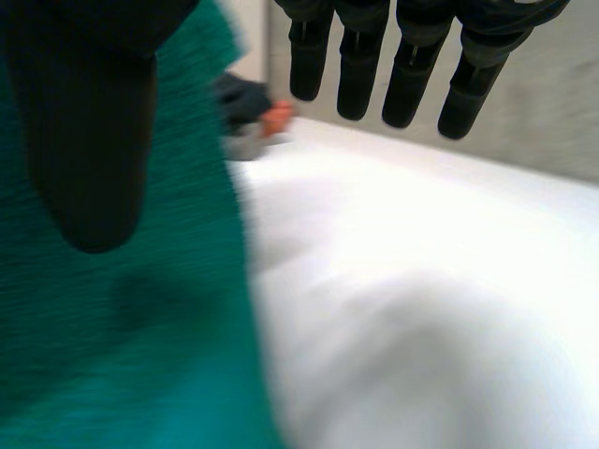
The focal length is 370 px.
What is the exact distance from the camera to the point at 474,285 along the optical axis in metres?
0.266

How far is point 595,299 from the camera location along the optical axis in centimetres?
25.8

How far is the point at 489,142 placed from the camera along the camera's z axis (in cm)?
60.3

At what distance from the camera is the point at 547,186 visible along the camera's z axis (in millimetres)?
500

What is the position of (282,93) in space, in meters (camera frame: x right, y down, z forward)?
(-0.035, -0.322, 0.924)

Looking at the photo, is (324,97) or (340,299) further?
(324,97)

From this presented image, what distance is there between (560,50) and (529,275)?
400 millimetres

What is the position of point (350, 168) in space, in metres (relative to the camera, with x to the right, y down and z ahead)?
(0.076, -0.074, 0.519)

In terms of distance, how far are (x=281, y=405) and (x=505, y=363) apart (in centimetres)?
12.5

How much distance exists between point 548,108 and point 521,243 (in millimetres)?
317

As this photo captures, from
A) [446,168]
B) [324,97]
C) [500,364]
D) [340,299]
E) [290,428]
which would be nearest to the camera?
[290,428]

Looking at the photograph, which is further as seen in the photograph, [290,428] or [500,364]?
[500,364]

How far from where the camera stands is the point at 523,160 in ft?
1.877

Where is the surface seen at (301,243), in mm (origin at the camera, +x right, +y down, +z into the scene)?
(5, 19, 312)

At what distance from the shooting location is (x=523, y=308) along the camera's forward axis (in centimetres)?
24.4

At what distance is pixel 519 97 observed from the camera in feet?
1.817

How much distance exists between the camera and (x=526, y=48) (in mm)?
531

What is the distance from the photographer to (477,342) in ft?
0.698

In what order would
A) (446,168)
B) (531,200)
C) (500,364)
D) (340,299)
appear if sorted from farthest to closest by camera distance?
(446,168) > (531,200) > (340,299) > (500,364)

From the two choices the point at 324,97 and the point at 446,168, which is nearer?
the point at 446,168

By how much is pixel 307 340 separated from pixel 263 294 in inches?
1.98

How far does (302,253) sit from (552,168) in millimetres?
466

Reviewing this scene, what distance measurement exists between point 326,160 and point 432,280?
0.313 metres
